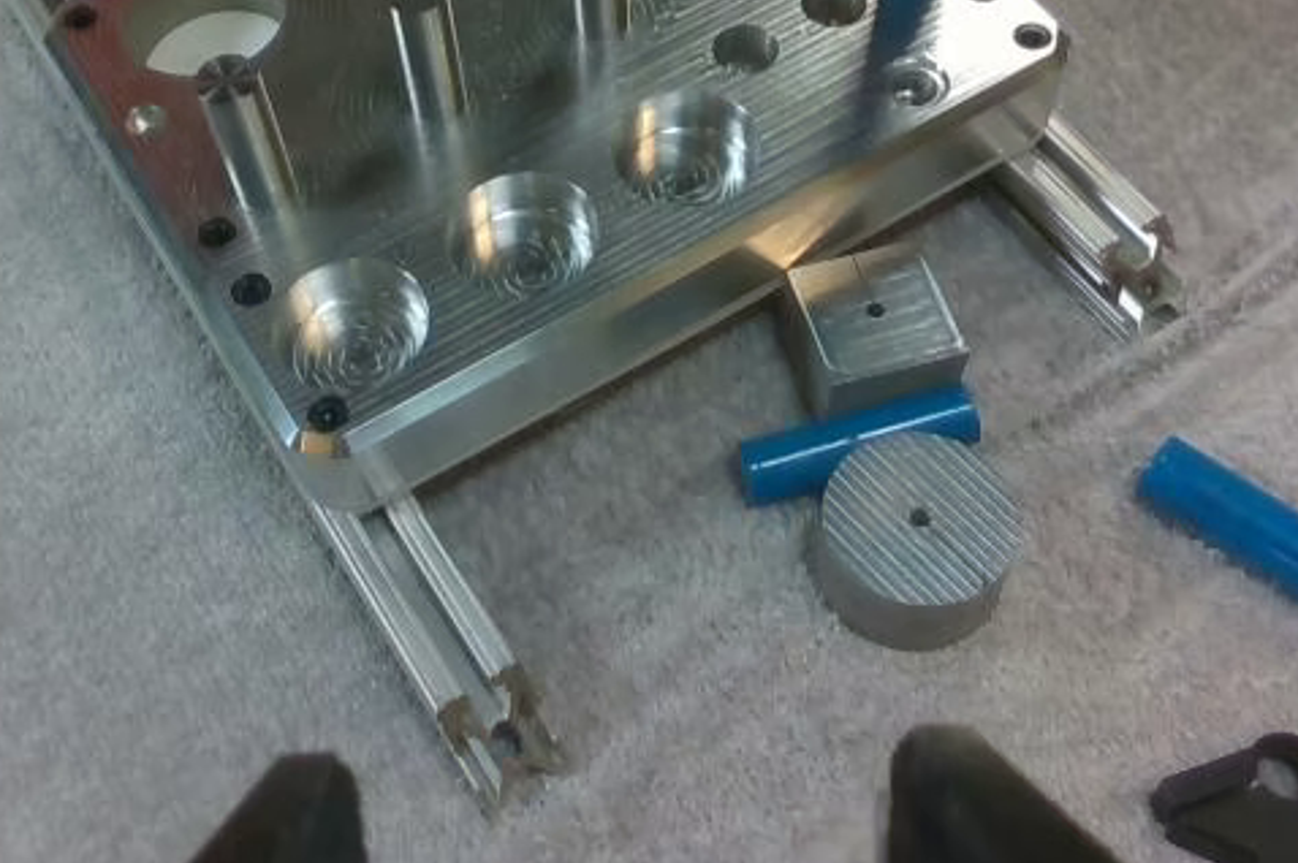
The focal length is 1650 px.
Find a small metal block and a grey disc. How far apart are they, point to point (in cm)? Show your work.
Small metal block: at (870, 335), depth ≈ 45.0 cm
Grey disc: at (919, 538), depth ≈ 41.8 cm
Gap across the image ≈ 5.2 cm
Depth gap = 45.0 - 41.8 = 3.2 cm
Straight-line distance = √(gap across the image² + depth gap²) = √(5.2² + 3.2²) = 6.1 cm
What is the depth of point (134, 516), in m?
0.468
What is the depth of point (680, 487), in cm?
46.1
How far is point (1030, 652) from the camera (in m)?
0.429
